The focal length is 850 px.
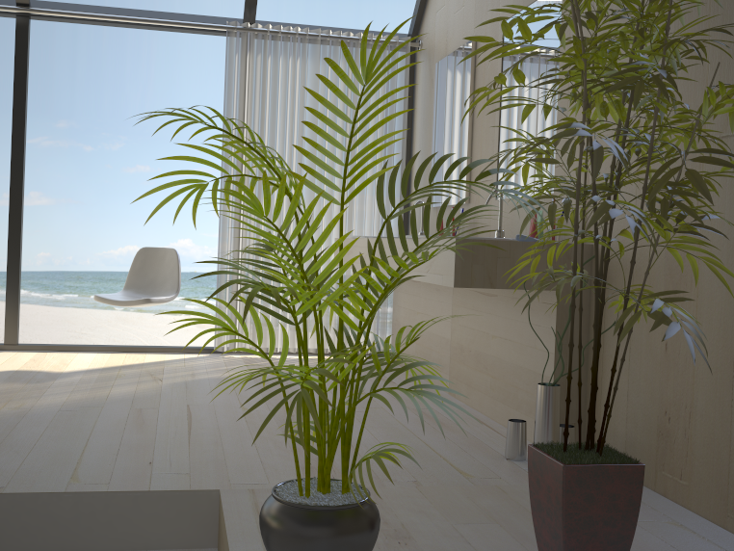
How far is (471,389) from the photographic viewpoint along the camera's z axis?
4010 mm

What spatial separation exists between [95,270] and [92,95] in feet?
10.1

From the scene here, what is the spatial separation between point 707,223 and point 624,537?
100cm

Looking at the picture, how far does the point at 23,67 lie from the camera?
514cm

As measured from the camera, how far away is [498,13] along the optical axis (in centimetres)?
418

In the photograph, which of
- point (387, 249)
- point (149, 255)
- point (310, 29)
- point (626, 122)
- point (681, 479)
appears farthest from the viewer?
point (310, 29)

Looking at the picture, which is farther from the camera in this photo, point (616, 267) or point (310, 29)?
point (310, 29)

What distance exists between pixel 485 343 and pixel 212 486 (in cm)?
167

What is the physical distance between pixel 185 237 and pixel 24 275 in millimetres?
2834

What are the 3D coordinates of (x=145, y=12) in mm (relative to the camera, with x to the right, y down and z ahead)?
(-1392, -1659, 5297)

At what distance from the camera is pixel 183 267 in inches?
608

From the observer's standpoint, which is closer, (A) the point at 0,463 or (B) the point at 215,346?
(A) the point at 0,463

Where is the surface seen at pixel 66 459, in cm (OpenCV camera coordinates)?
(-98, 60, 277)

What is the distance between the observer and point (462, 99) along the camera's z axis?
181 inches

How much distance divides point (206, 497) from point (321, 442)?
0.84 meters

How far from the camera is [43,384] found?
4095mm

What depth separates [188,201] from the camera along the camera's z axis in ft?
50.5

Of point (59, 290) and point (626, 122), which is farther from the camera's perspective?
point (59, 290)

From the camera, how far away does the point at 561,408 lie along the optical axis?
10.4 feet

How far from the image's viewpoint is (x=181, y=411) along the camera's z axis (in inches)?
142

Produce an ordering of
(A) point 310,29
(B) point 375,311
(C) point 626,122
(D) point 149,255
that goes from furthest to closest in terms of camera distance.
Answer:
1. (A) point 310,29
2. (D) point 149,255
3. (C) point 626,122
4. (B) point 375,311

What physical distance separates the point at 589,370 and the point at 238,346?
9.15ft

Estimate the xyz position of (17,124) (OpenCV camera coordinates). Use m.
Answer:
(-2.14, -0.92, 5.14)
